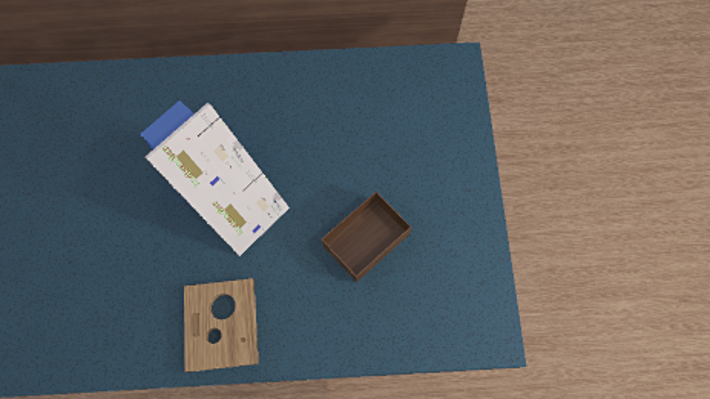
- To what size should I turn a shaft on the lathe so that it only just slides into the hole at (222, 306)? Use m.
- ~0.039 meters
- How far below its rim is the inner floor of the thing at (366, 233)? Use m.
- ~0.037 meters
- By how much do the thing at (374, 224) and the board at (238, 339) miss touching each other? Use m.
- ~0.117 meters
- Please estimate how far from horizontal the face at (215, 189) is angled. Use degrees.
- ~58°
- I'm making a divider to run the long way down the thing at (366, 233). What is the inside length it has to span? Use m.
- ~0.110 meters
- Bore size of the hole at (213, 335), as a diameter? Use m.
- ~0.023 meters
